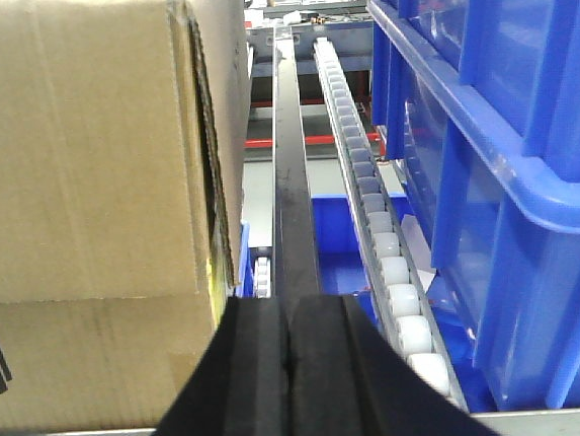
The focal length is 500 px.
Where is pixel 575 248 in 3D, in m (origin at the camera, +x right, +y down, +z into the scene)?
(0.133, 0.014, 0.240)

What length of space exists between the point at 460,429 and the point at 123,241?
0.557 feet

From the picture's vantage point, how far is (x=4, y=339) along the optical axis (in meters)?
0.253

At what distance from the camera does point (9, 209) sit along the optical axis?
0.652 feet

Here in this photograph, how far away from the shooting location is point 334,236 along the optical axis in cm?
120.3

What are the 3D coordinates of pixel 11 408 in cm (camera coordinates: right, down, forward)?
(-15.3, 10.4, 28.4)

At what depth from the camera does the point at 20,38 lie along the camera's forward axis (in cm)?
16.5

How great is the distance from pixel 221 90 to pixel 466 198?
0.196 m

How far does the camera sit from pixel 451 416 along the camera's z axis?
0.071 meters

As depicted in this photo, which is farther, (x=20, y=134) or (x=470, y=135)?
(x=470, y=135)

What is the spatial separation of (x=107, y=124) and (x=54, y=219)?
0.159 feet

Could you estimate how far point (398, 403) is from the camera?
0.240ft

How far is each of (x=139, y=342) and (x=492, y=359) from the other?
21.6 centimetres

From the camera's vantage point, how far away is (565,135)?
22.1 centimetres

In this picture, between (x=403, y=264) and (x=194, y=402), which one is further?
(x=403, y=264)

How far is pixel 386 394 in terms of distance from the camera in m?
0.075

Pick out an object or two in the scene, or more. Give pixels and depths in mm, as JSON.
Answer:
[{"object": "white roller track", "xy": [380, 241], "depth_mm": 468}, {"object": "dark rail", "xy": [293, 191], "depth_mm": 501}]

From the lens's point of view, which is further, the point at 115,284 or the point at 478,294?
the point at 478,294
